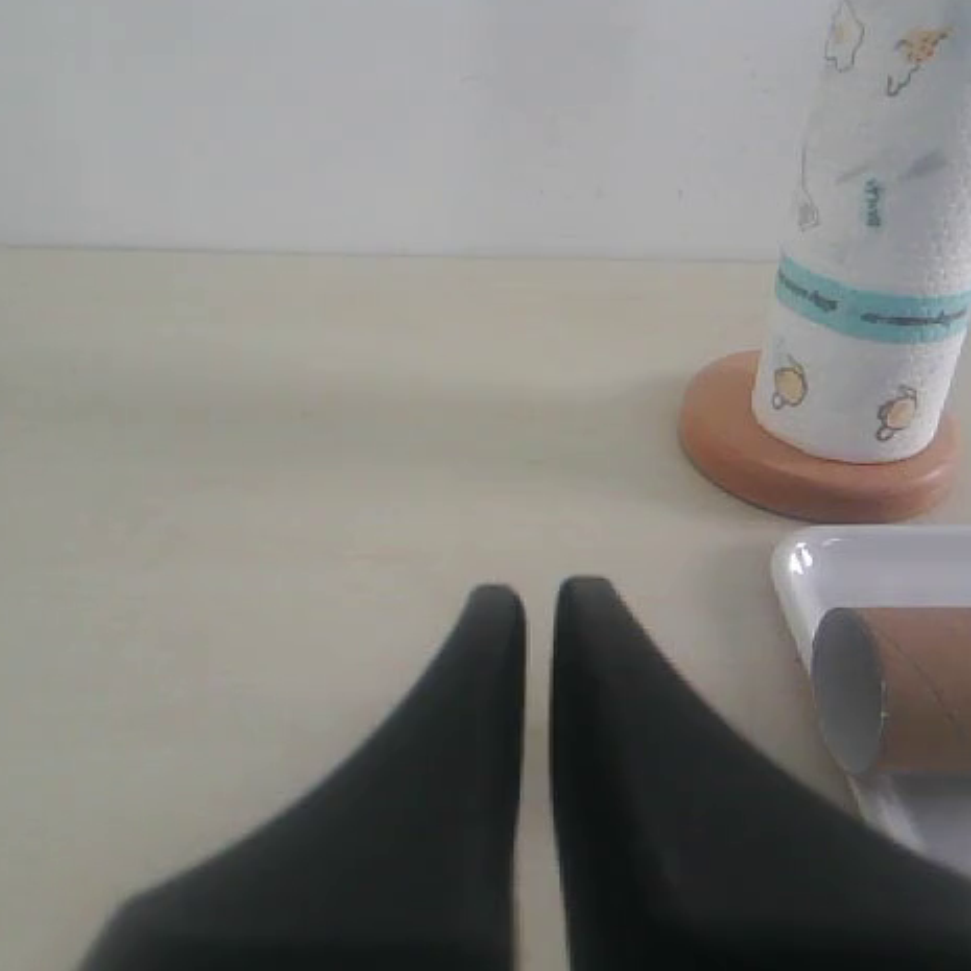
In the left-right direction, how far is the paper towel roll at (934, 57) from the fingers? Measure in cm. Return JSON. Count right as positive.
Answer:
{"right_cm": 12.8}
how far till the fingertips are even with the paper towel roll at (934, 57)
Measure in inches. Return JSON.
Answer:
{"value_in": 10.2}
